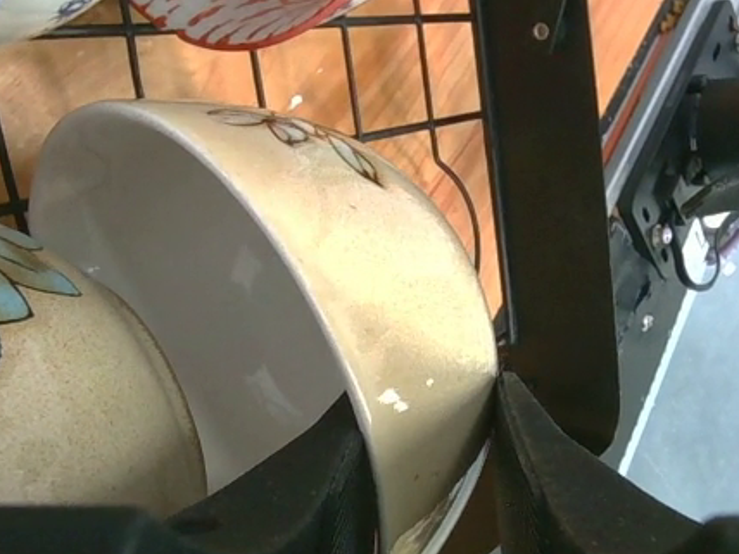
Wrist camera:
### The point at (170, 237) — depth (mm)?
I'd estimate 160 mm.

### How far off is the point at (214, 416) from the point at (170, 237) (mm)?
It comes to 45 mm.

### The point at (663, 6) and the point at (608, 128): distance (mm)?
The distance is about 104 mm.

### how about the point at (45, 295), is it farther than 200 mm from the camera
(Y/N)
N

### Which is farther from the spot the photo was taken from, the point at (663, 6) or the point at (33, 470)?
The point at (663, 6) is the more distant one.

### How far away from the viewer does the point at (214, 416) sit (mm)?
Its depth is about 179 mm.

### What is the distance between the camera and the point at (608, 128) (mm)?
Around 398 mm.

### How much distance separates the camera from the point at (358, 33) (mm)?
About 271 mm from the camera.

